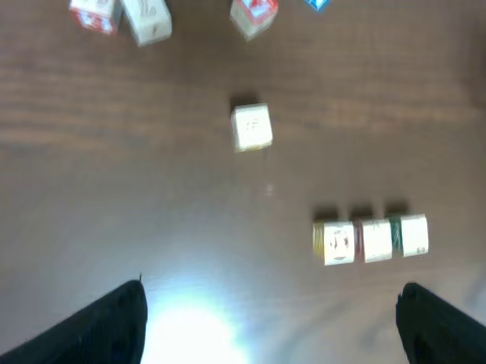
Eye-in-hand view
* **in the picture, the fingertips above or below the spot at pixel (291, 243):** below
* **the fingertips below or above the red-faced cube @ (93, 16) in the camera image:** below
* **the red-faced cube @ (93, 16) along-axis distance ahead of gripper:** 0.22 m
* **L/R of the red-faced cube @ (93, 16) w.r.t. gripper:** left
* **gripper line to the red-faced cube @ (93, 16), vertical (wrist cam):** up: 0.08 m
